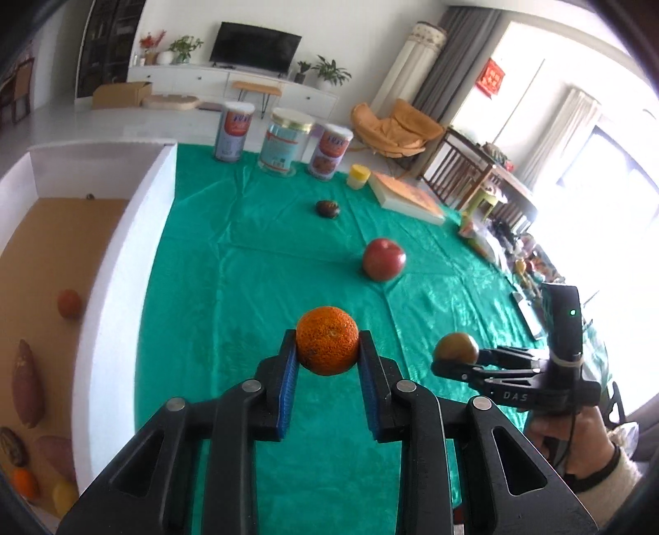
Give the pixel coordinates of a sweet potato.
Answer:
(27, 384)

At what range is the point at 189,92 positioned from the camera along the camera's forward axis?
180.5 centimetres

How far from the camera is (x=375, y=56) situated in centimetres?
202.7

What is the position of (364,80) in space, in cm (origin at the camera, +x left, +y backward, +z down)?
(-42.4, -225.3, -218.1)

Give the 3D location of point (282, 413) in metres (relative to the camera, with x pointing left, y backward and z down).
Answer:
(0.014, -0.071, 0.045)

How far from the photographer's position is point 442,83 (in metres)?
1.868

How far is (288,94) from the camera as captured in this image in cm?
214.8

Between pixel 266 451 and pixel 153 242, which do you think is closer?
pixel 266 451

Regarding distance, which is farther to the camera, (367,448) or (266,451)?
(367,448)

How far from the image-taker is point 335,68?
2.079 meters

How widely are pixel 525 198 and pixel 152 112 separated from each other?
4144 mm

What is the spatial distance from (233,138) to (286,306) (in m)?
0.350

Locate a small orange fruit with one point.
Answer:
(68, 303)

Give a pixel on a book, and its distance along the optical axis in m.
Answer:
[406,197], 0.594 m

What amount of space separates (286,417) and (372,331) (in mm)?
270

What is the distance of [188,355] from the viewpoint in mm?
218

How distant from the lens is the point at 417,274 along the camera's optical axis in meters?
0.455

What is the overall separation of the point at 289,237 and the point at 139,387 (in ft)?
0.963

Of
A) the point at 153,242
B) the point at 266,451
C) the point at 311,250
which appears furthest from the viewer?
the point at 311,250

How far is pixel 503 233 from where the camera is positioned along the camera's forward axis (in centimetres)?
92.8
